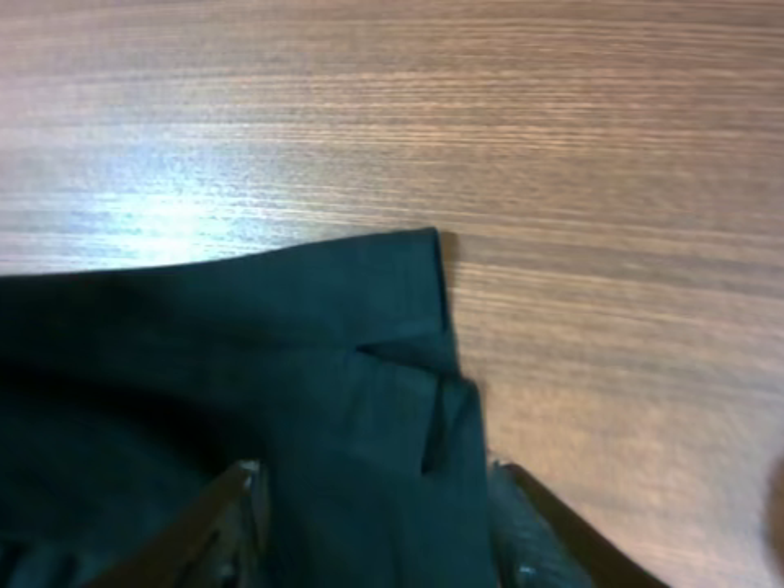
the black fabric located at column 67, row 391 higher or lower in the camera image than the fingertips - Higher
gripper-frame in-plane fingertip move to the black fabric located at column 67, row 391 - Left 0.18 m, then down 0.11 m
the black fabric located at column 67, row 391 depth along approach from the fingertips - 0.18 m
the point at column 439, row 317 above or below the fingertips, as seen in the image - Above
